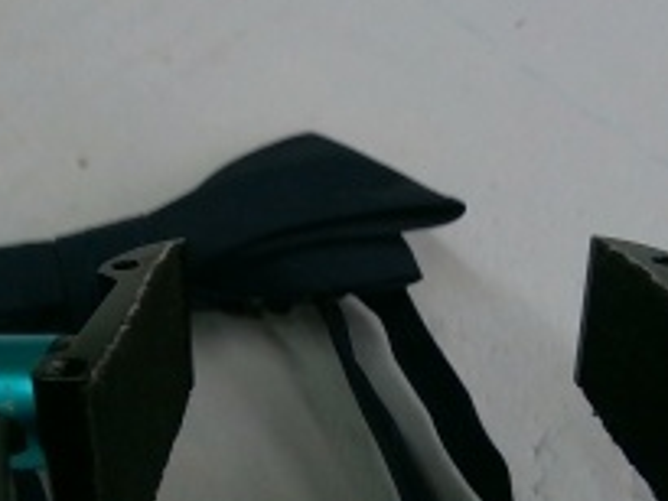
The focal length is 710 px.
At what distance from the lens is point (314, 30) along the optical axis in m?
0.18

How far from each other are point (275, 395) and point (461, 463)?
0.04 metres

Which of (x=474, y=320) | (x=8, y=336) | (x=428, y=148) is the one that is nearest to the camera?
(x=8, y=336)

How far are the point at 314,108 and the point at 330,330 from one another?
6.0cm

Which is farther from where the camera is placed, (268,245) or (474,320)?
(474,320)

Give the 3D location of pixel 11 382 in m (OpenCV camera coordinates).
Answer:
(-0.032, 0.013, 0.069)

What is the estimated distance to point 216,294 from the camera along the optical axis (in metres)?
0.11

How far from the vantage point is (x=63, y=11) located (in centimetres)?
17.6

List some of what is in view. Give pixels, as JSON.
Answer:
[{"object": "bow tie", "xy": [76, 265]}]

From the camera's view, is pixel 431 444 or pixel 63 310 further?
pixel 431 444

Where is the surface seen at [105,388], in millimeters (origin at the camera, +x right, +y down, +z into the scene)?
(-22, 13, 67)

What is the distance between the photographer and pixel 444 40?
0.624 feet

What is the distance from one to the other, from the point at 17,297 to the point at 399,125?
106mm

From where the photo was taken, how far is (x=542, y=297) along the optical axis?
15.4 centimetres

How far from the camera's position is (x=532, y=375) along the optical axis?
14.4 centimetres

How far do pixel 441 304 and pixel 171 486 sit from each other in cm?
6.5

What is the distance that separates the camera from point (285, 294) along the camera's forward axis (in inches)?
4.79

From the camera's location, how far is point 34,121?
15.7cm
